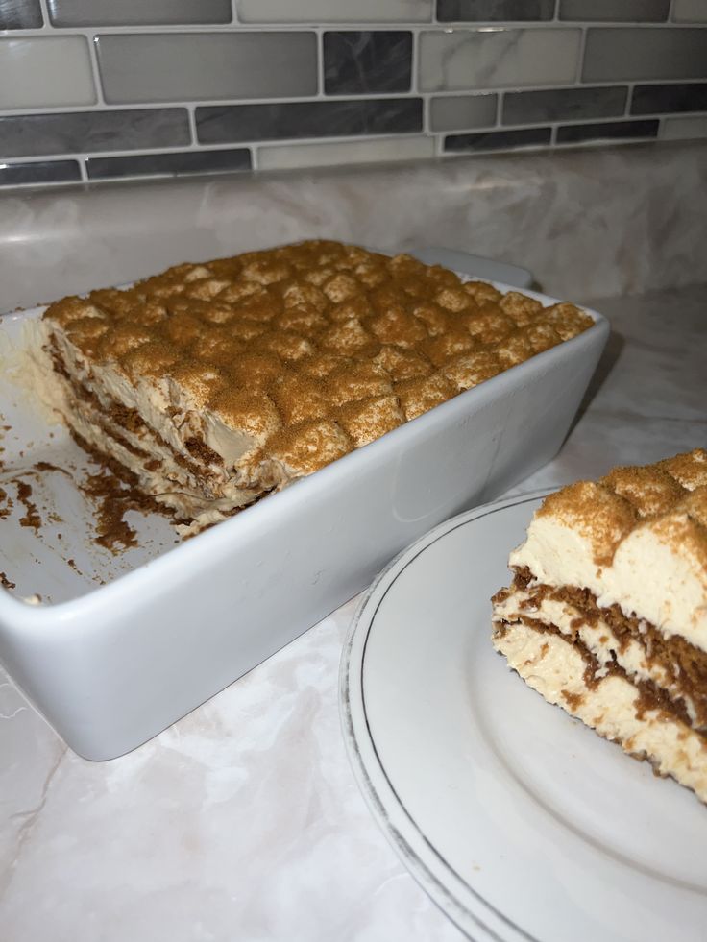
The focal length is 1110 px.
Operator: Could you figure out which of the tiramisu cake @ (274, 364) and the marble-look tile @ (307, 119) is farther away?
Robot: the marble-look tile
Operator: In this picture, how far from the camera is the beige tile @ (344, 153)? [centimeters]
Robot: 68.5 centimeters
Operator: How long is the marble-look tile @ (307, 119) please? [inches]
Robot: 5.3 inches
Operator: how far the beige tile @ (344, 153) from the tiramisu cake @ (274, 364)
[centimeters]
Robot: 23.7 centimeters
